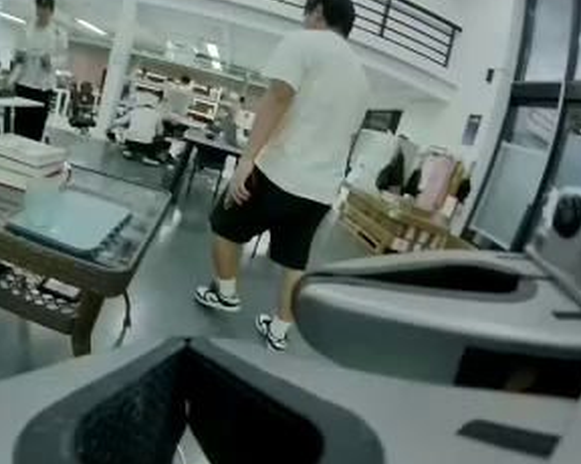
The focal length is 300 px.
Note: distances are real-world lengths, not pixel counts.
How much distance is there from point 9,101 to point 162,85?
125.63 inches

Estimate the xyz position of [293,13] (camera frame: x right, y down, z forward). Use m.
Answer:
(0.243, -3.073, 3.850)

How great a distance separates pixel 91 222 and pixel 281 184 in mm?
789

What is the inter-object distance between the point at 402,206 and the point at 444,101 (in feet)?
8.259

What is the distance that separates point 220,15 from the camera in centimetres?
368.8

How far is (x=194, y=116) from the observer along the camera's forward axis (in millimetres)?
4356

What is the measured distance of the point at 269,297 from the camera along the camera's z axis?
2.066 meters

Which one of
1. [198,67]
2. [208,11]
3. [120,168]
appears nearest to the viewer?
[120,168]

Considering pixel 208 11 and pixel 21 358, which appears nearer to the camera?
pixel 21 358

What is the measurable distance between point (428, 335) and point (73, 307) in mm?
1002

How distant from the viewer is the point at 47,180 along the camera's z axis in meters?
0.535

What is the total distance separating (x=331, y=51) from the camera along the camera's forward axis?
1.137 meters

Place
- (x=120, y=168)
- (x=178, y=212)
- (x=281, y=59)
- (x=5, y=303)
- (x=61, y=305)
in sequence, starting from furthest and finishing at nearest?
1. (x=120, y=168)
2. (x=178, y=212)
3. (x=281, y=59)
4. (x=61, y=305)
5. (x=5, y=303)

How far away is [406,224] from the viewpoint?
3782mm

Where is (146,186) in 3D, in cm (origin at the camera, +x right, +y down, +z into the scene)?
(-53.6, -16.9, 105.4)

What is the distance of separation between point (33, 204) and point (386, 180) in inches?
213.81

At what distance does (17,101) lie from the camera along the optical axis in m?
1.302

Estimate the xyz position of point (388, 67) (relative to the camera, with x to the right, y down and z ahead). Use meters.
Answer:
(1.647, -2.454, 4.550)

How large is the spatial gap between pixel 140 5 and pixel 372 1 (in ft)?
11.947

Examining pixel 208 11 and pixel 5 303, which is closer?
pixel 5 303

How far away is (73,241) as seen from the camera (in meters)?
0.531

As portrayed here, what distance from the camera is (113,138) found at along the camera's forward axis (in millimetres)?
3955

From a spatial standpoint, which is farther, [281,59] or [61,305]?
[281,59]
